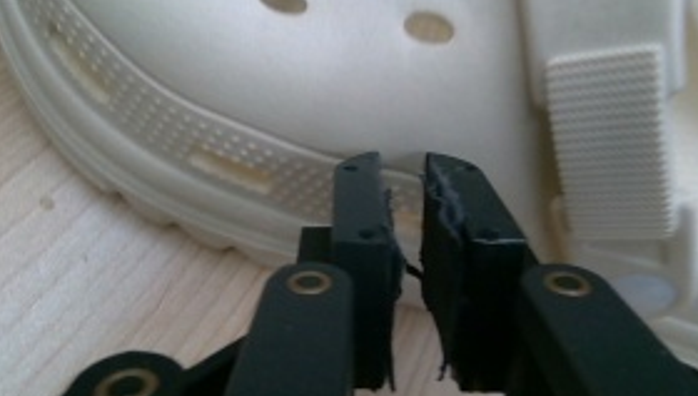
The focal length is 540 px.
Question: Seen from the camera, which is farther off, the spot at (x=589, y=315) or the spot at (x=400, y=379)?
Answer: The spot at (x=400, y=379)

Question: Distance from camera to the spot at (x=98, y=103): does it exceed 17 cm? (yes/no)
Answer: No

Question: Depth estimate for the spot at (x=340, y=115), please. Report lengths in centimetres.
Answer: 8.8 cm

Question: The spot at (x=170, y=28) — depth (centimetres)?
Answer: 8.7 cm

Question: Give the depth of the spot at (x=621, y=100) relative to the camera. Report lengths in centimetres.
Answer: 7.8 cm

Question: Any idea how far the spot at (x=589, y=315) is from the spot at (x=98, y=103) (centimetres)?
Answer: 9.0 cm

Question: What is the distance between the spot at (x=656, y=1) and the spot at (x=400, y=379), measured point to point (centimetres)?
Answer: 11.1 cm

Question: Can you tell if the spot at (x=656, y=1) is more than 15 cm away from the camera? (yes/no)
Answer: No

